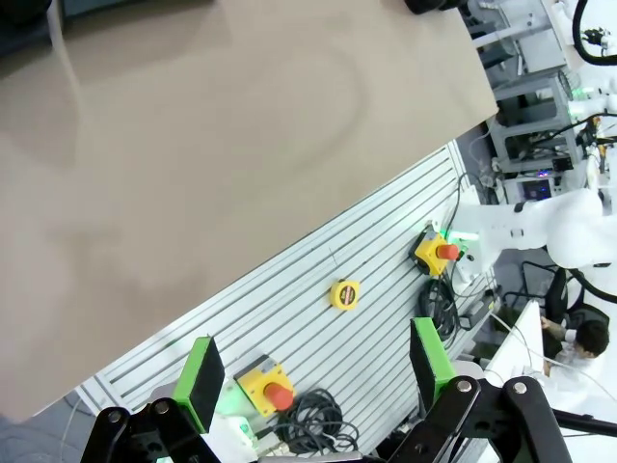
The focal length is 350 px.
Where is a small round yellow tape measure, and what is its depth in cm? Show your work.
Location: (343, 291)
Endpoints: (343, 309), (345, 281)
Apparent size = √((345 - 343)² + (309 - 281)²) = 28 px
Real size ≈ 5.5 cm
Distance = focal length · real size / apparent size = 350 · 5.5 / 28 = 68.8 cm
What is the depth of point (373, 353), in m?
0.765
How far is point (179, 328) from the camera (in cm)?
53.6
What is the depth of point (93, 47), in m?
0.328
